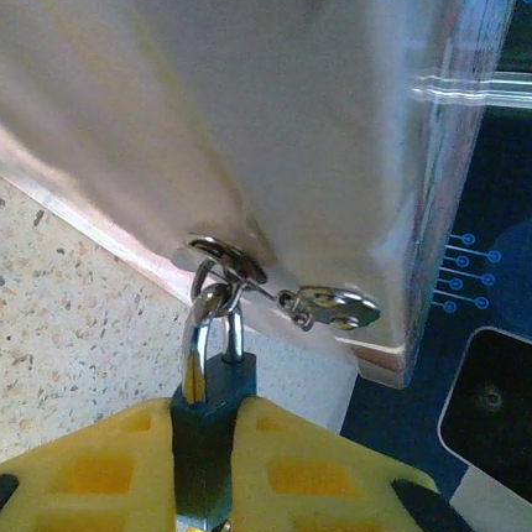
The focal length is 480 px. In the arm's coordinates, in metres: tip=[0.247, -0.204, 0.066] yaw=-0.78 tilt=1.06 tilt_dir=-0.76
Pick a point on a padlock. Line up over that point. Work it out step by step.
Padlock: pixel (204, 429)
Going straight down, the gripper lands at: (4, 337)
Error right in the picture ≈ -0.008 m, after correcting for the viewing angle (in raw pixels, the point is right of the landing spot)
Error up in the picture ≈ 0.008 m, after correcting for the viewing angle (in raw pixels, the point is below the landing spot)
Picture right, in the arm's axes = (cos(yaw), sin(yaw)) = (cos(-0.78), sin(-0.78)) = (0.711, -0.703)
Picture up, in the arm's axes = (-sin(yaw), cos(yaw)) = (0.703, 0.711)
Move = error right · picture right + error up · picture up = -0.008 · (0.711, -0.703) + 0.008 · (0.703, 0.711) = (0.000, 0.011) m
New position = tip + move = (0.247, -0.204) + (0.000, 0.011) = (0.247, -0.193) m
Length of the move = √(0.000² + 0.011²) = 0.011 m
Lined up before the move (within 0.02 m)? 0.011 < 0.02, so yes
